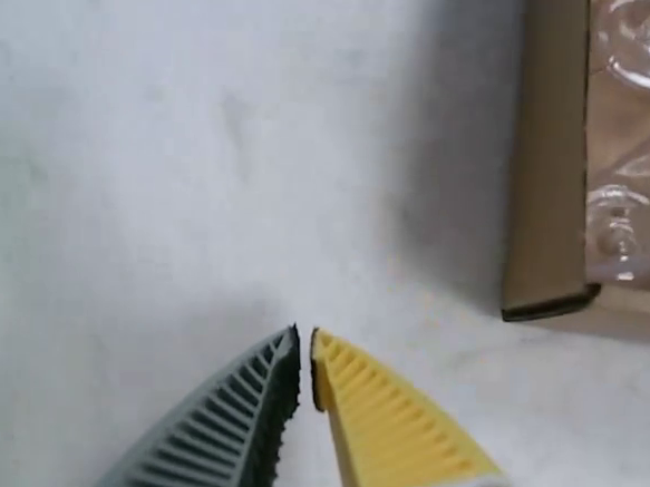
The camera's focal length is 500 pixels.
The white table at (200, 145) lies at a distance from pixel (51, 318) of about 0.066 m.
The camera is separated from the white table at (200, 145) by 0.155 m.
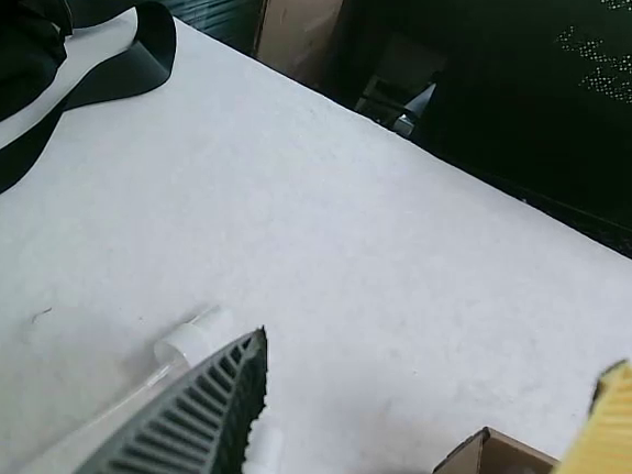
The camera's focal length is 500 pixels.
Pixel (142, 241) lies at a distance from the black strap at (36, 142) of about 0.094 m.
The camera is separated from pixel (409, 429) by 0.263 m.
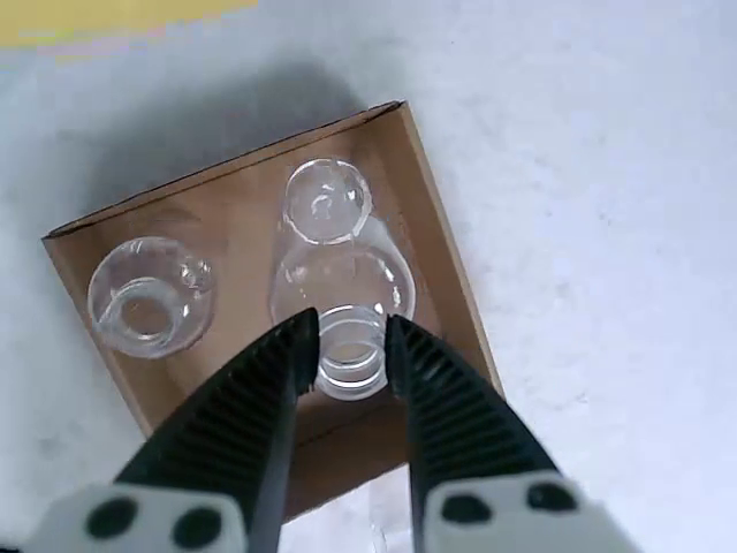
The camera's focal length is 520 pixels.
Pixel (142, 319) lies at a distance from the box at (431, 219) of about 0.136 m.
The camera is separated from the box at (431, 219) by 0.248 m.
